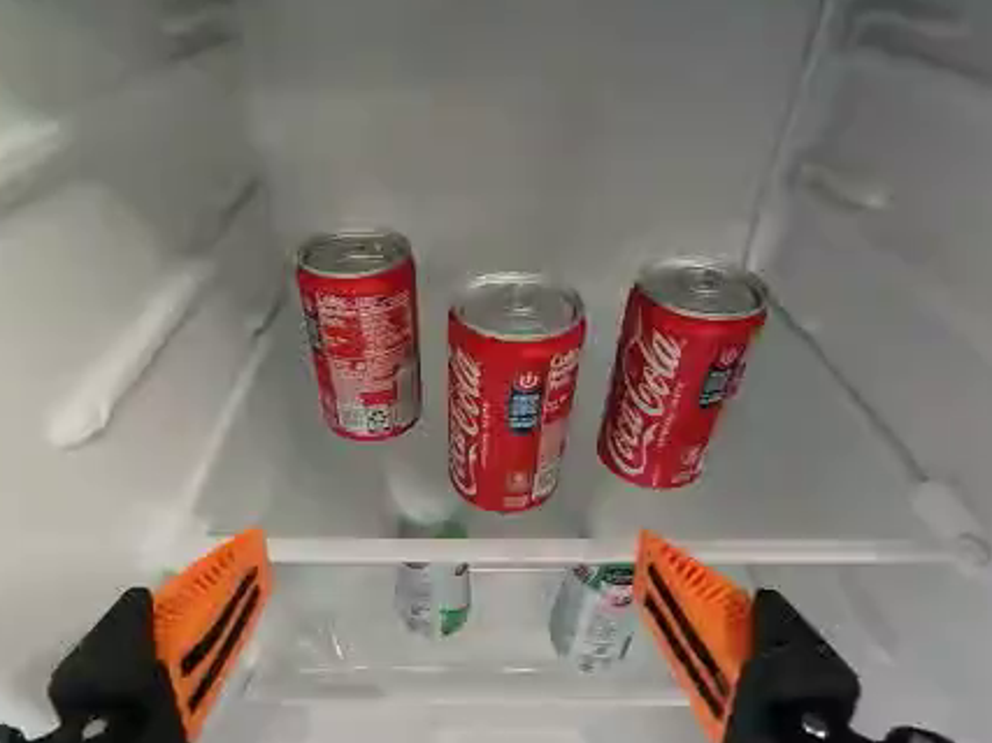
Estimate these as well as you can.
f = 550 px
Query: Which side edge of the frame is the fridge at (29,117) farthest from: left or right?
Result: Right
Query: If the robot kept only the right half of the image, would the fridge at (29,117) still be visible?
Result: No
